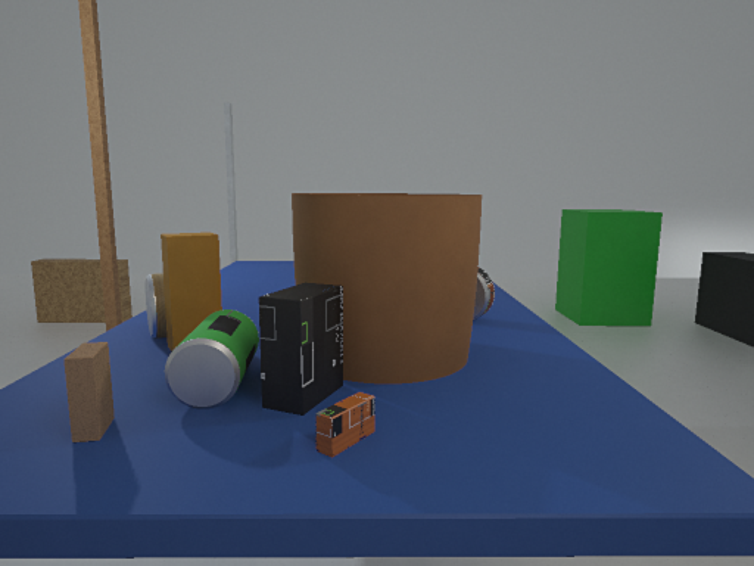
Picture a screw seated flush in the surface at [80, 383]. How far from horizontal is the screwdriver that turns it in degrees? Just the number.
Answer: 0
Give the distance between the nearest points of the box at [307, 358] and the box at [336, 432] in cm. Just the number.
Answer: 5
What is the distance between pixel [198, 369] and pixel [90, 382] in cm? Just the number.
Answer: 9
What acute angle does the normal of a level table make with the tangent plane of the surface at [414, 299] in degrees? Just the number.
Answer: 3
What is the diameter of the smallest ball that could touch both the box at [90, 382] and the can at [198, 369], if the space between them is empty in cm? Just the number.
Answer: 4
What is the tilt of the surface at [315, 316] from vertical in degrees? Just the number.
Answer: 0
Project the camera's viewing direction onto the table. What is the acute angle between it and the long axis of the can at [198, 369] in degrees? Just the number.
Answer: 4
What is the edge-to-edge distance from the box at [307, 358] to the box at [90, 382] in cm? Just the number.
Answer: 12
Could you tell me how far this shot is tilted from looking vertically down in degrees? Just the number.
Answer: 80
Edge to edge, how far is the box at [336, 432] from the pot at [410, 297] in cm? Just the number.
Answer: 10
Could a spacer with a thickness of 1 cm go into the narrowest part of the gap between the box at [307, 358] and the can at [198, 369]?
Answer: Yes.
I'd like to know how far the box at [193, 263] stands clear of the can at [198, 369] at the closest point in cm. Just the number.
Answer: 6
